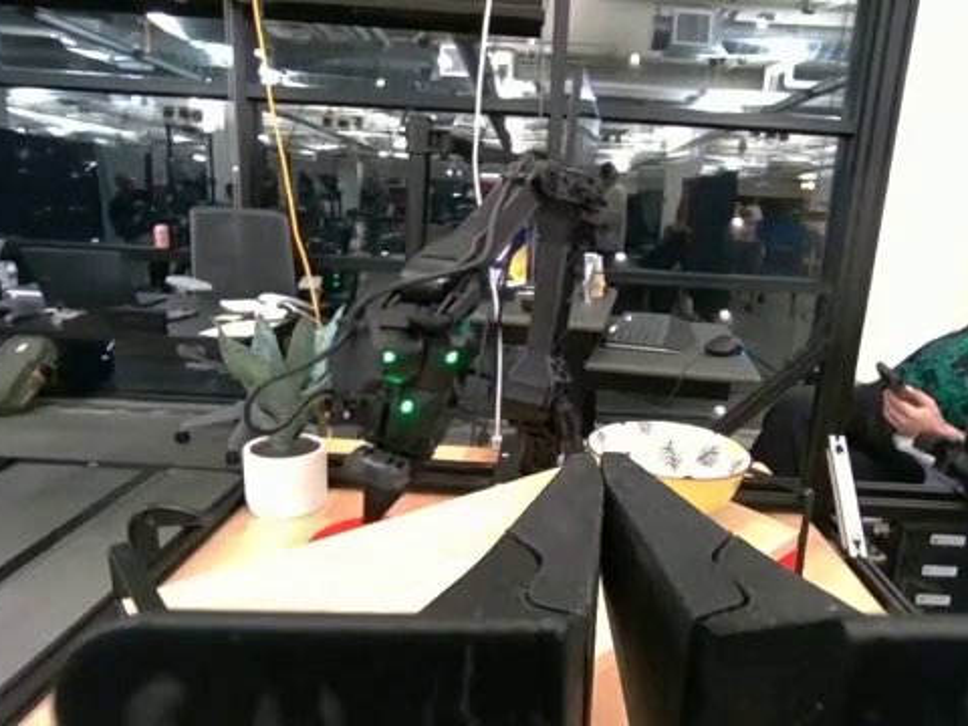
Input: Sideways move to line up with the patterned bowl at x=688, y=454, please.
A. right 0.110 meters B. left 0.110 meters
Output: A.
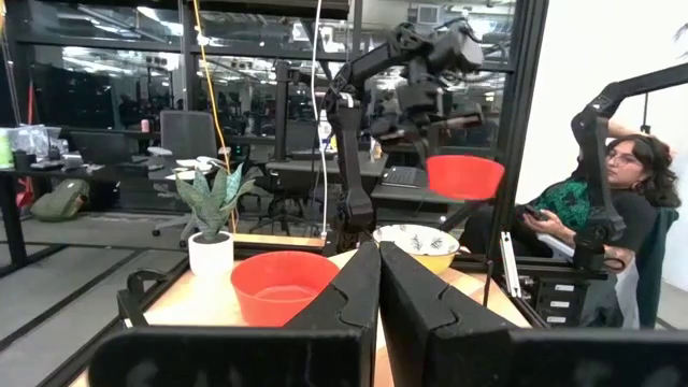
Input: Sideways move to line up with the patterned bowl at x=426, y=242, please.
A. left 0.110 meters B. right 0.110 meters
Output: B.
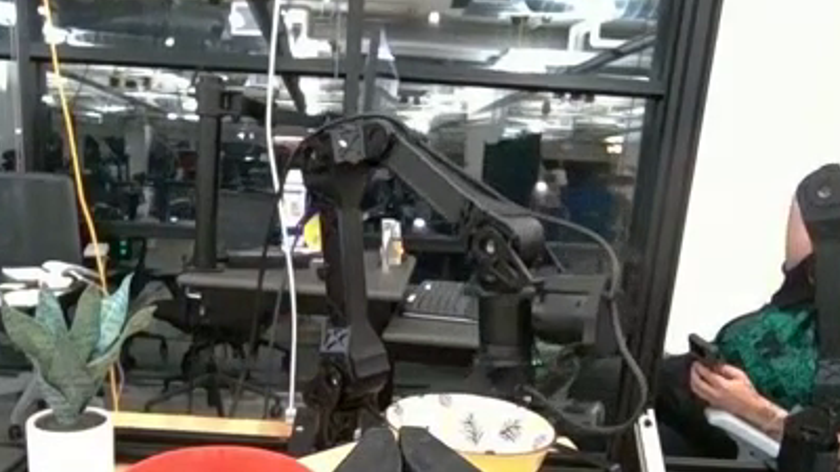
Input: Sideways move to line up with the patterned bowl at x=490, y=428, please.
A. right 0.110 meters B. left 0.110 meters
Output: A.
